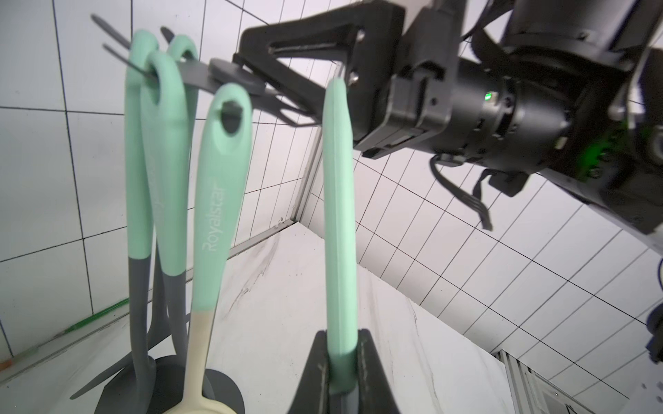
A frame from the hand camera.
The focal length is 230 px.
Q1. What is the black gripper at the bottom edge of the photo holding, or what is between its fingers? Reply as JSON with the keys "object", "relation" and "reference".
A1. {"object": "mint-green handle", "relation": "between", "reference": "black gripper fingers"}

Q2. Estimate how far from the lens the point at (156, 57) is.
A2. 9.2cm

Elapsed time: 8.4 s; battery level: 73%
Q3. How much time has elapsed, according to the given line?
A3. 8.4 s

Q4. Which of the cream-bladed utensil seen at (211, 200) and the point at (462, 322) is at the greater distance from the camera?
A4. the point at (462, 322)

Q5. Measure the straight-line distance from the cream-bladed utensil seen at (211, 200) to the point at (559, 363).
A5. 83.6cm

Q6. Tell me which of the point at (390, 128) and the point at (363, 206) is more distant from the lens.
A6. the point at (363, 206)

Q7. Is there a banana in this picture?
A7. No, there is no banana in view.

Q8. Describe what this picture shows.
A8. A black robot arm and gripper are beside a group of mint-green-handled utensils on a pale marbled surface, with white tiled walls behind.

